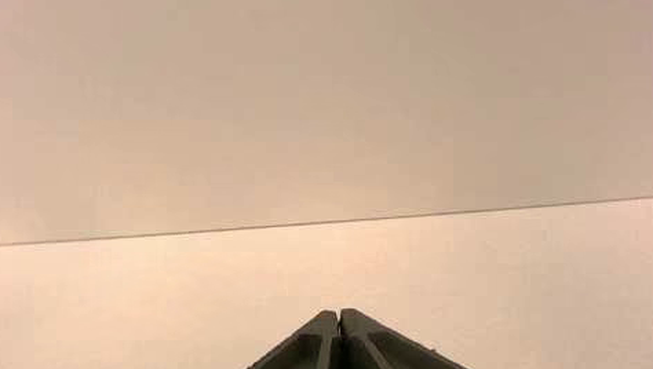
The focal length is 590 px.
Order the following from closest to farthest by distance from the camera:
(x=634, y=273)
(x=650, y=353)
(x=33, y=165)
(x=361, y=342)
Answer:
1. (x=361, y=342)
2. (x=650, y=353)
3. (x=634, y=273)
4. (x=33, y=165)

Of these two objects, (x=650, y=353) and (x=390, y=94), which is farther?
(x=390, y=94)

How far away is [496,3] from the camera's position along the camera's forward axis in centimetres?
56.6

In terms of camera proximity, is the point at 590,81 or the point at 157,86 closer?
the point at 590,81

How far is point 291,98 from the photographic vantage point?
0.66m

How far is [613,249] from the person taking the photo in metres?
0.60

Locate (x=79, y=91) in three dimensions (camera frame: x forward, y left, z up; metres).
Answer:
(0.709, 0.301, 0.112)

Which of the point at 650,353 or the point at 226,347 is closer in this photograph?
the point at 650,353

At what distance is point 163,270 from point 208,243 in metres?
0.07

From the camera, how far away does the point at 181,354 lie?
61.6cm

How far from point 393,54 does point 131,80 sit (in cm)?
30.5

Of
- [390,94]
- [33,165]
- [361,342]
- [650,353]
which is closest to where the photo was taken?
[361,342]

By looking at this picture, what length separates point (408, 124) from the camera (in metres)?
0.65

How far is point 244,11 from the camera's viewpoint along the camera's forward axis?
2.016 ft

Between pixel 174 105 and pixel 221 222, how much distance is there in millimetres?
174

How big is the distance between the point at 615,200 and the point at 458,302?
22.1cm

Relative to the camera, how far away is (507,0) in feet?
1.85

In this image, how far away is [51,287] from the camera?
777 mm

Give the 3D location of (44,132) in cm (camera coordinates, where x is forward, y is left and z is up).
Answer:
(75.4, 36.7, 6.7)

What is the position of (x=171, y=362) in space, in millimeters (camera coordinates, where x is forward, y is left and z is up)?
(609, 167, -192)

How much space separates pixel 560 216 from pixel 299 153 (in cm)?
30.2

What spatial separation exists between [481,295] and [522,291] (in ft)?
0.13

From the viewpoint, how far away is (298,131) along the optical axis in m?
0.68
